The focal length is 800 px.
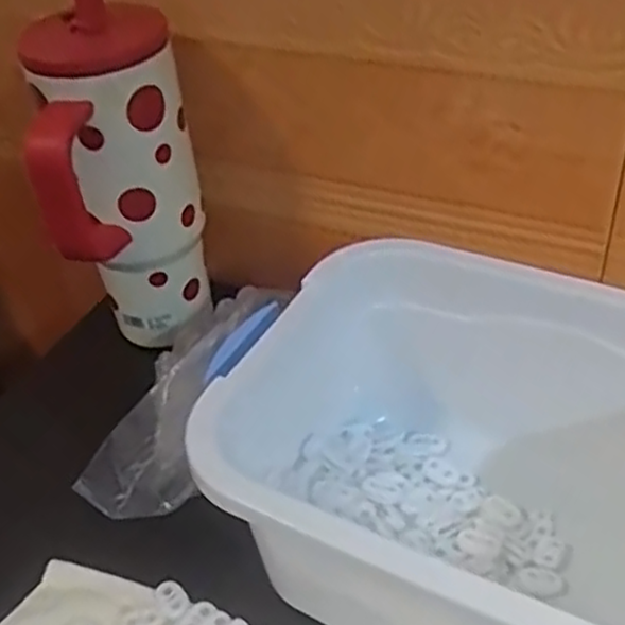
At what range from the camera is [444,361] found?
47.1cm

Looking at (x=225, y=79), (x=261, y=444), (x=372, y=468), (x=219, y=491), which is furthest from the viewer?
(x=225, y=79)

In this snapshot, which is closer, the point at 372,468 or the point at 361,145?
the point at 372,468

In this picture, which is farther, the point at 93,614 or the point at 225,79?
the point at 225,79

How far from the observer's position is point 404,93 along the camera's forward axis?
1.595 feet

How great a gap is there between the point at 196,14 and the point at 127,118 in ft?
0.257

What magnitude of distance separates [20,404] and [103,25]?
0.820 feet

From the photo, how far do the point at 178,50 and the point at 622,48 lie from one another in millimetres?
249

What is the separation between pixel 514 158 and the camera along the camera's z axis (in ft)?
1.515

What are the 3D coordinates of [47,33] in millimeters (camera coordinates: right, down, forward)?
(-159, -167, 494)

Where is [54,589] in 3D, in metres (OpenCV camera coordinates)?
(-0.141, 0.152, 0.431)

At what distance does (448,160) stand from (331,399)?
16.0cm

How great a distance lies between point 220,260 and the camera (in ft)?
2.066

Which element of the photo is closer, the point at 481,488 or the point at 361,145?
the point at 481,488

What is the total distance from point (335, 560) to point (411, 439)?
12.6 centimetres

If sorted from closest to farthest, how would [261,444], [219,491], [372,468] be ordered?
[219,491] → [261,444] → [372,468]

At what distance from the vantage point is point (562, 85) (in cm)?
42.3

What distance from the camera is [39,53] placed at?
492 millimetres

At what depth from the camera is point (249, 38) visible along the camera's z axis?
0.502 meters

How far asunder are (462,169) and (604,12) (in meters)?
0.120

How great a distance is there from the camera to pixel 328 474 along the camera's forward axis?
1.400ft

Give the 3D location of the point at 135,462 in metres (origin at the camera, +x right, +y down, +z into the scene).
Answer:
(-0.091, 0.077, 0.407)

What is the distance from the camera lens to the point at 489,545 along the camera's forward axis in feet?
1.343
